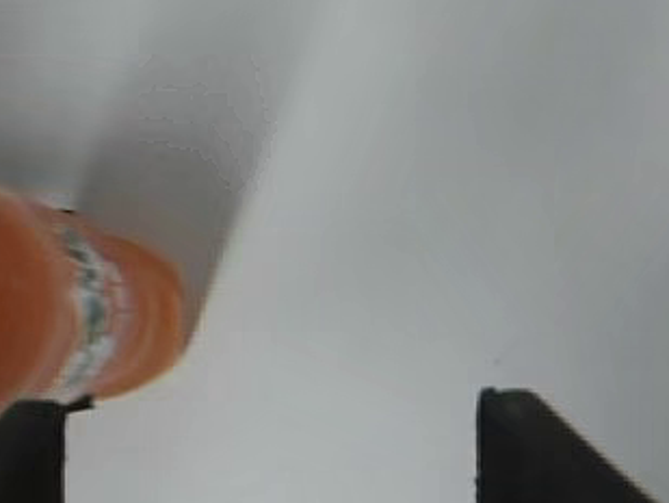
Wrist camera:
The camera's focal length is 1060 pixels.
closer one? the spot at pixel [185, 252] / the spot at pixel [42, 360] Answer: spot at pixel [42, 360]
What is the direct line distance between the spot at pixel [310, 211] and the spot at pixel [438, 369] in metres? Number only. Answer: 0.076
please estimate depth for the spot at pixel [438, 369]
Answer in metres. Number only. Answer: 0.395
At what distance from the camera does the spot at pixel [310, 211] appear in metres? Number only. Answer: 0.402
